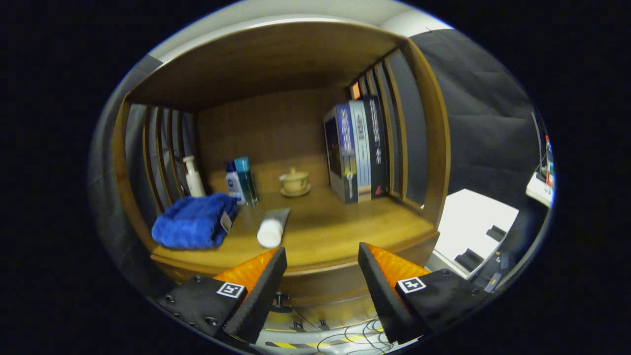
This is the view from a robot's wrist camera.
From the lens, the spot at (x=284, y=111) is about 47.5 centimeters away.
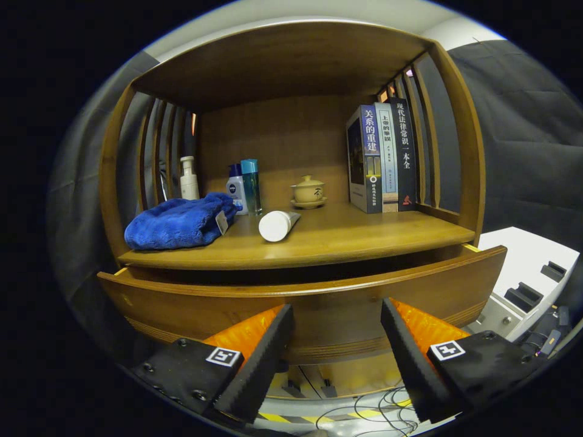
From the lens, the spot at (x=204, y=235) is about 27.5 centimeters away.
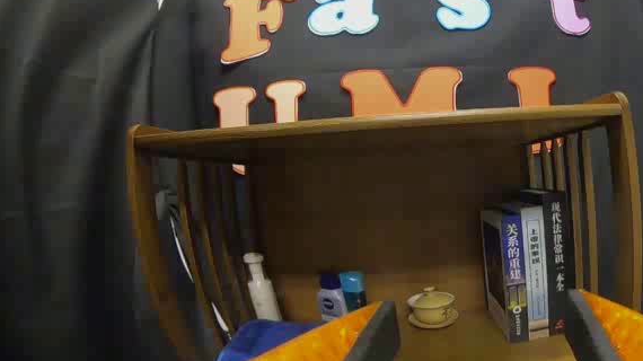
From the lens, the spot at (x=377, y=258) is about 73.6 centimeters away.
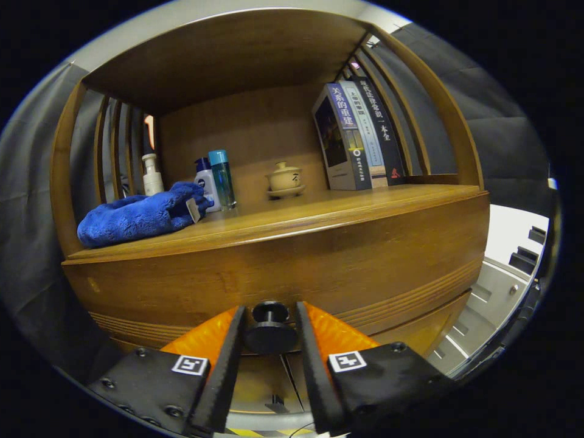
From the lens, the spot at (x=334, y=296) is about 15.5 centimeters away.
